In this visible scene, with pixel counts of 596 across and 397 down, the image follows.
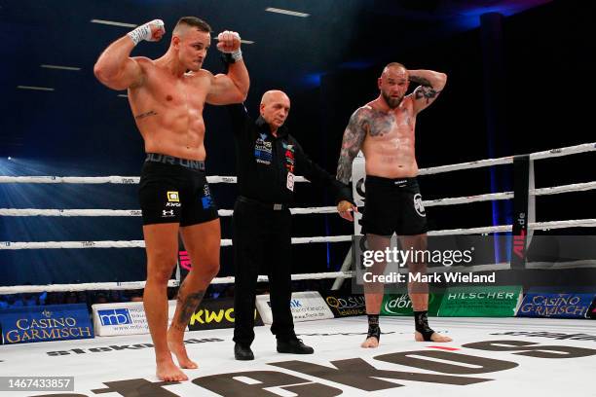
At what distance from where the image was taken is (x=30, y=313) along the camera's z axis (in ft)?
14.8

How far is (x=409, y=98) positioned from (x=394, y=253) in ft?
3.56

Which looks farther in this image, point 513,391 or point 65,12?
point 65,12

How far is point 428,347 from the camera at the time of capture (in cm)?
337

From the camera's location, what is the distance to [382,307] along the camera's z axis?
5582mm

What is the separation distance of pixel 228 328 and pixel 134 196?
431 inches

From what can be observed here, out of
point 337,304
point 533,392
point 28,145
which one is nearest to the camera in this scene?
point 533,392

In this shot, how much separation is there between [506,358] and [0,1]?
774 cm

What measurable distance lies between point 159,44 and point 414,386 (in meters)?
8.62

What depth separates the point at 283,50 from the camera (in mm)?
10852

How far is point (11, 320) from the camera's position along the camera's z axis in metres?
4.43

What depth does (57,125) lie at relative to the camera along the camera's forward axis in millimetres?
13922

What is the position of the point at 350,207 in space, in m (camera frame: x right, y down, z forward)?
(0.28, 0.05, 3.64)

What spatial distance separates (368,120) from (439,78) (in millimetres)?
497

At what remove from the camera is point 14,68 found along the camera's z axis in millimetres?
11250

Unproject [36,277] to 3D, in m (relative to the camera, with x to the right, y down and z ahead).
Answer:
(-6.06, 1.84, 15.64)

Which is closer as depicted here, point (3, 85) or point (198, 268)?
point (198, 268)

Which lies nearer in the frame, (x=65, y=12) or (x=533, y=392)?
(x=533, y=392)

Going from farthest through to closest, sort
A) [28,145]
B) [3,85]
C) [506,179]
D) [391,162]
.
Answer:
[28,145]
[3,85]
[506,179]
[391,162]

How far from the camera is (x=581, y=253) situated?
5422mm

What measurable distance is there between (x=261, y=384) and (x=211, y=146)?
1169cm

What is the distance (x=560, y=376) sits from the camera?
2.48 metres

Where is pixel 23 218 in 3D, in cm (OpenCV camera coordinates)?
(-633, 46, 1560)
